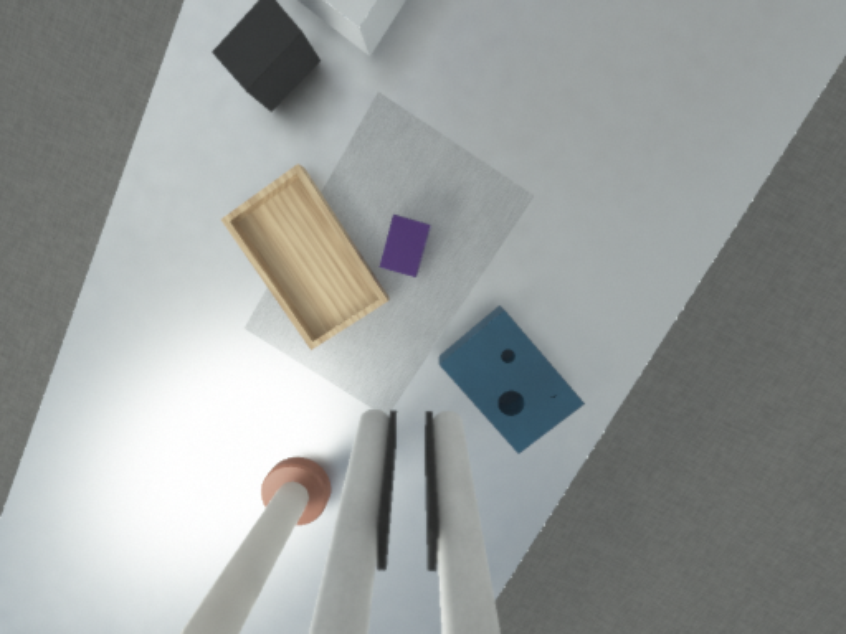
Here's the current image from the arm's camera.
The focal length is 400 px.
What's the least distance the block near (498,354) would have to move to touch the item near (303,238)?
94 mm.
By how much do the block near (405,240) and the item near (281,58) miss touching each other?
186 mm.
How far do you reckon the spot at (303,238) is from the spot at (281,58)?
185 mm.
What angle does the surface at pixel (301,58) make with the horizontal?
90 degrees.
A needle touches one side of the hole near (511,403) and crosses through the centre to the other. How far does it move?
31 mm.
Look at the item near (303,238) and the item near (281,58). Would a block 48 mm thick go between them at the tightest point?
Yes.
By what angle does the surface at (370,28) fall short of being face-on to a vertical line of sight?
90 degrees.
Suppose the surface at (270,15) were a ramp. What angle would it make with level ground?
0 degrees.
